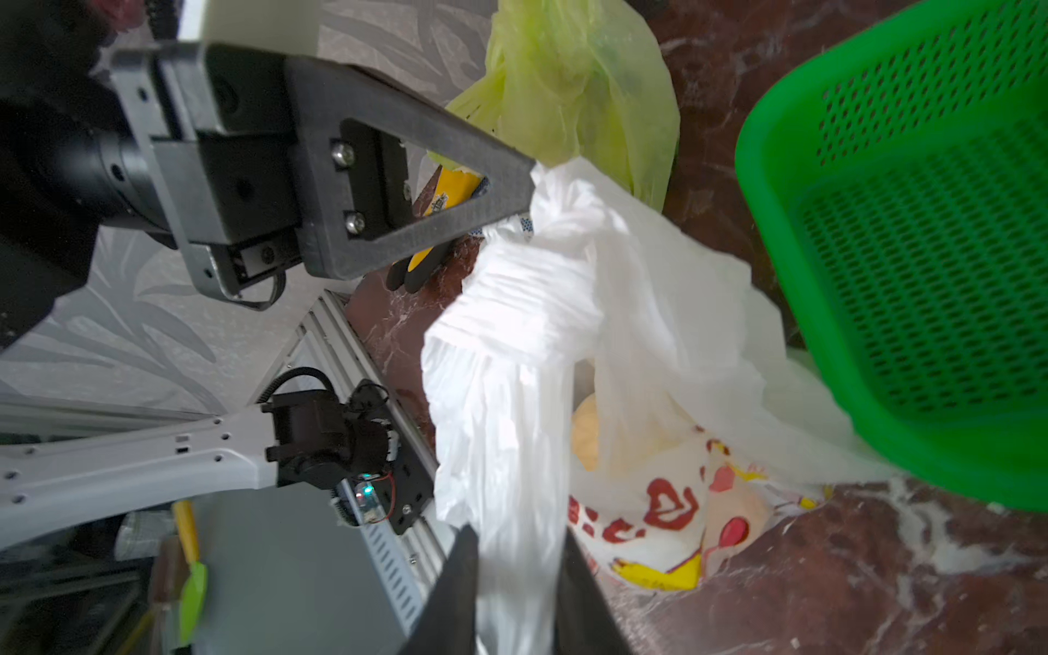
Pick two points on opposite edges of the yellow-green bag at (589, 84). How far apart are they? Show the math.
Actual span ≈ 17.2 cm
Opposite edges: (489, 44), (679, 120)
Span in pixels = sqrt((679 - 489)^2 + (120 - 44)^2) = 205 px
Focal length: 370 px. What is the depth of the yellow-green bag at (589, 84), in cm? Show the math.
Depth = focal length * actual span / span in pixels = 370 * 17.2 / 205 = 31.0 cm
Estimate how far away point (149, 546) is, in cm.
65.9
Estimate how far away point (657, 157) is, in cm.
31.8
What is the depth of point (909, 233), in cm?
27.6
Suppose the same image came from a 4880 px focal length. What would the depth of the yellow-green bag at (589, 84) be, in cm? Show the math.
Depth = focal length * actual span / span in pixels = 4880 * 17.2 / 205 = 409.4 cm
